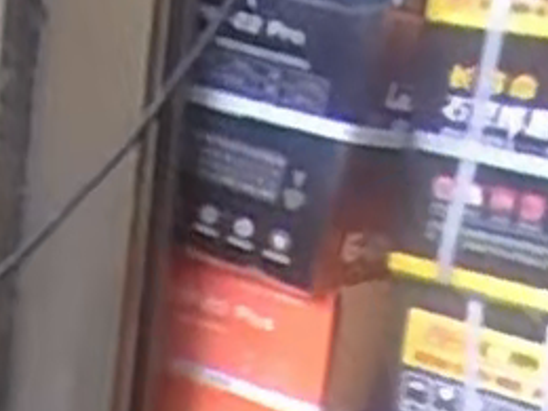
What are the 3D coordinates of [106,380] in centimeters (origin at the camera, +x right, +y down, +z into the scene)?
(-11.9, 12.5, 94.1)

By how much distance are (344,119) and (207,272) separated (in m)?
0.15

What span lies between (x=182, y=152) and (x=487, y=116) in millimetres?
205

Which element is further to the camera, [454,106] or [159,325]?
[159,325]

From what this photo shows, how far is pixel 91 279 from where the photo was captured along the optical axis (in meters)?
0.88

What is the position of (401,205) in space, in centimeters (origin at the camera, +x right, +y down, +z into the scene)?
(8.6, 0.0, 88.6)

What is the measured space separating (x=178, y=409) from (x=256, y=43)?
0.943ft

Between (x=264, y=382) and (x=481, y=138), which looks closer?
(x=481, y=138)

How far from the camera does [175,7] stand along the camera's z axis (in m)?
1.00

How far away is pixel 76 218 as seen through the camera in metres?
0.83

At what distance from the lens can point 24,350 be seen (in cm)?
87.3

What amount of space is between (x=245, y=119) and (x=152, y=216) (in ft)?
0.30

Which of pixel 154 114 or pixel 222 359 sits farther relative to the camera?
pixel 222 359

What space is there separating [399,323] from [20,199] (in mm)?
276

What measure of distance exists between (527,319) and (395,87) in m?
0.18

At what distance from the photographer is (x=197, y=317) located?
94.9cm

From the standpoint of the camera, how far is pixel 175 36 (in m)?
1.03

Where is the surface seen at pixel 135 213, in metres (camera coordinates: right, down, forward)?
(-0.091, 0.006, 0.871)

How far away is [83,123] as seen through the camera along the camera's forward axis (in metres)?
1.02

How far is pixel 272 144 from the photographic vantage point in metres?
0.87

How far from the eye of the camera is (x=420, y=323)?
2.931 ft
